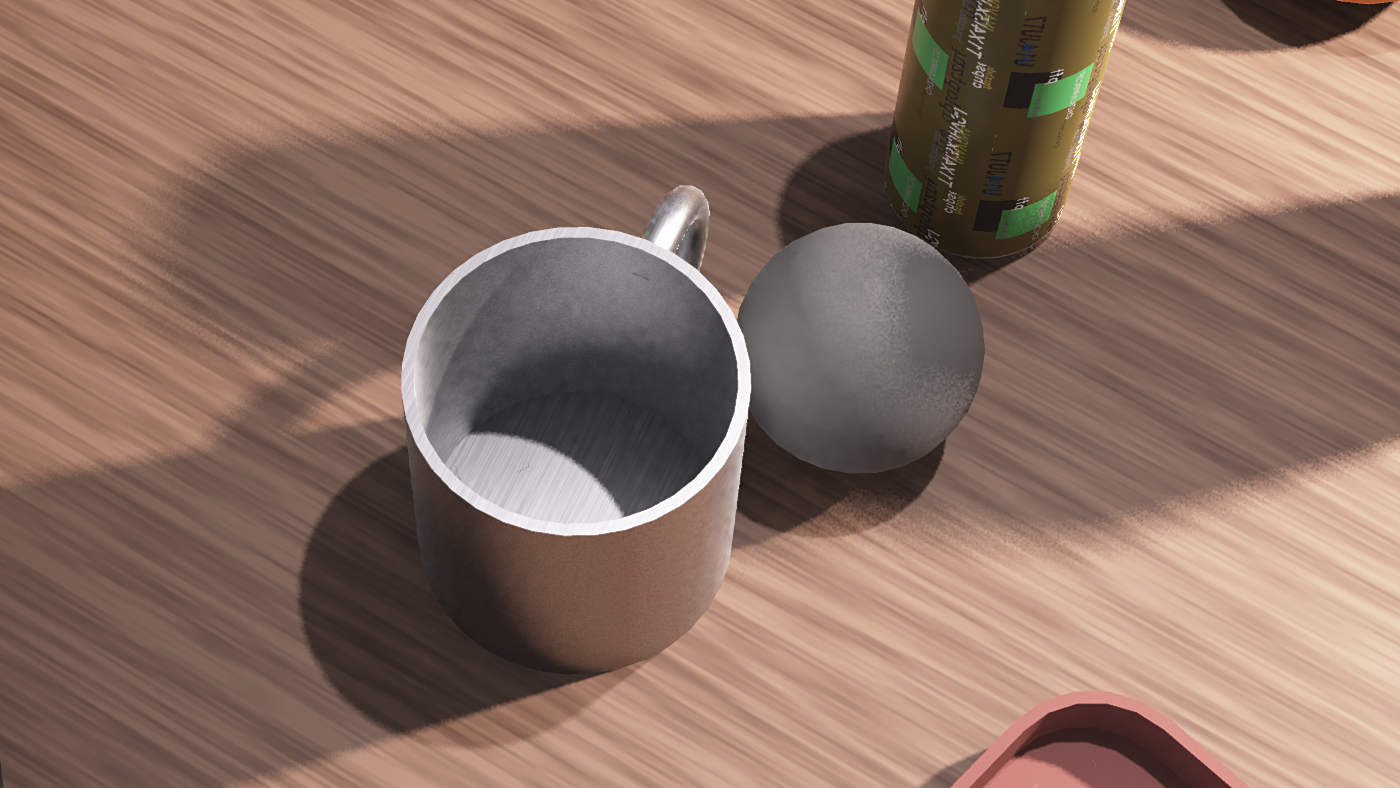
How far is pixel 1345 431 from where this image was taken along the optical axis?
2.593ft

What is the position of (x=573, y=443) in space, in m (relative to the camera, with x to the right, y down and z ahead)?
(-0.034, 0.013, 0.774)

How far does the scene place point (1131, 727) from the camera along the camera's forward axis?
2.416 ft

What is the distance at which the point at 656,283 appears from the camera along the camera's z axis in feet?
2.357

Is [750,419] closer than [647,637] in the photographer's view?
No

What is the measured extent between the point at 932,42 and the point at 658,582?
15.7 centimetres

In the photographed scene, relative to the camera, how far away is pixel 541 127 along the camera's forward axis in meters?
0.826

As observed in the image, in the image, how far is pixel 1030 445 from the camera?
78.4 centimetres

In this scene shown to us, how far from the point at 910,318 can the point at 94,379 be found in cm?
22.7

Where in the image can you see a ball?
[861, 348]

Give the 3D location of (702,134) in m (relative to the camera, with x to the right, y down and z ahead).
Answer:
(0.001, -0.075, 0.827)

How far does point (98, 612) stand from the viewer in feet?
2.461

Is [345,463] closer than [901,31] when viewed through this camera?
Yes

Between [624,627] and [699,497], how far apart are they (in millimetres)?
59

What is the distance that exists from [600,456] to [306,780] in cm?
11.8

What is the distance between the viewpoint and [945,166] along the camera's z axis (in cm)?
77.2

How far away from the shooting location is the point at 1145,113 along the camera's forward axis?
2.746ft

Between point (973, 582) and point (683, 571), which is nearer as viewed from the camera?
point (683, 571)
